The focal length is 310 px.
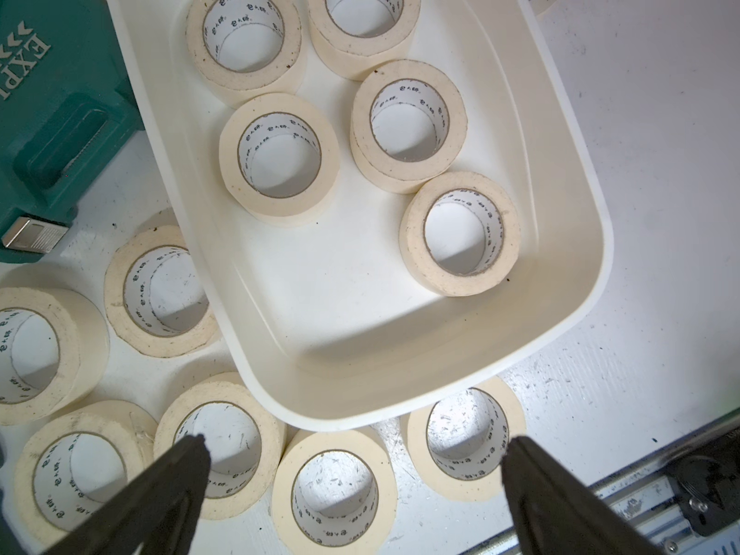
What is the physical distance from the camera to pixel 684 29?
37.6 centimetres

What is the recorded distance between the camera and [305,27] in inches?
13.39

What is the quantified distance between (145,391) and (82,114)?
0.262 meters

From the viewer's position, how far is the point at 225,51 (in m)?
0.333

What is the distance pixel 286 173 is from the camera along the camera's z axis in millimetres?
329

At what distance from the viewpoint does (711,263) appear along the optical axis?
1.195 feet

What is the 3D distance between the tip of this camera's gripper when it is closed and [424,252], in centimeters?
22.2

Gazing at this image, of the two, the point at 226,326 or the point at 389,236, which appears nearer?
the point at 226,326

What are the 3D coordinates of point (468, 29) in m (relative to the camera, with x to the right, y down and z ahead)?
(0.102, -0.244, 0.329)

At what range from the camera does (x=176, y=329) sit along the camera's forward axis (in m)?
0.311

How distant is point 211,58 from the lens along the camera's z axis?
0.970 ft

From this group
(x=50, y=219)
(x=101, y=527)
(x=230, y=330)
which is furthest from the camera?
(x=50, y=219)

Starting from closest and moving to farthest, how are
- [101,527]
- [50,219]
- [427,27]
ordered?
[101,527]
[50,219]
[427,27]

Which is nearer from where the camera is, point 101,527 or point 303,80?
point 101,527

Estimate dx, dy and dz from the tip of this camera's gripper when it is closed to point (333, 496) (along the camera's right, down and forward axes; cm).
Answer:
(-3.4, 16.0, 22.2)

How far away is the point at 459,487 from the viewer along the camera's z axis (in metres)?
0.295

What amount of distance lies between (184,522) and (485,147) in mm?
373

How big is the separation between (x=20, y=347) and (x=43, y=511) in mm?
148

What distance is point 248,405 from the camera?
0.281 m

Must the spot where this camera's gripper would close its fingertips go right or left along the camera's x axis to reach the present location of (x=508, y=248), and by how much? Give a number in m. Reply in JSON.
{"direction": "right", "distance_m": 0.136}

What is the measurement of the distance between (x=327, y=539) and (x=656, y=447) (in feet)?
1.171

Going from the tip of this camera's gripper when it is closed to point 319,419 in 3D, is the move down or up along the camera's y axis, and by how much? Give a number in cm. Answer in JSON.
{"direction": "down", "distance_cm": 5.1}

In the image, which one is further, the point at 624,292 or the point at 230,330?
the point at 624,292

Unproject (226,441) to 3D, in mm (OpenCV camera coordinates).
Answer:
(-147, 157, 309)

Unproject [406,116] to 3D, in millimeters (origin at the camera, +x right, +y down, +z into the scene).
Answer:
(40, -167, 345)

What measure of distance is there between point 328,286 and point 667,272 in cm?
37.7

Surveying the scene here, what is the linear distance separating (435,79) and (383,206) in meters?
0.127
